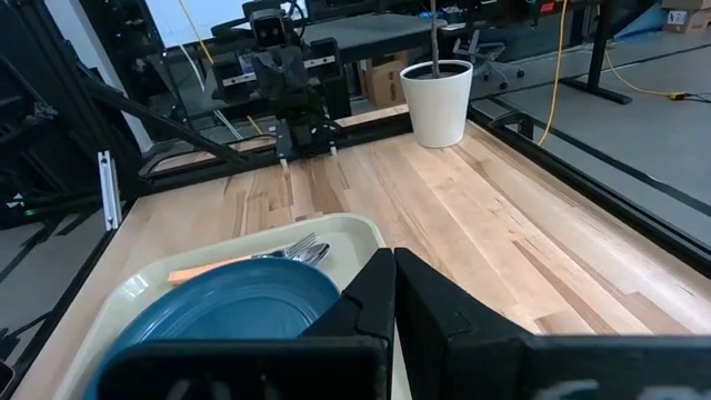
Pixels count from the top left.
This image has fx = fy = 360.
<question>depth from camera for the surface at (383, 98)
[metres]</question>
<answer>3.487 m</answer>
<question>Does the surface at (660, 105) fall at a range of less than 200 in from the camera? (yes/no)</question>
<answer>yes</answer>
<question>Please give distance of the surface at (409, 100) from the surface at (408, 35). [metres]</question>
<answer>0.499 m</answer>
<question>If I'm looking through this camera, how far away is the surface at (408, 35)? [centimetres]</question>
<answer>107.1 cm</answer>
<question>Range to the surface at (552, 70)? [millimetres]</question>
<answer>3454 mm</answer>
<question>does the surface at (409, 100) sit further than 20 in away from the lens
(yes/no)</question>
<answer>yes</answer>
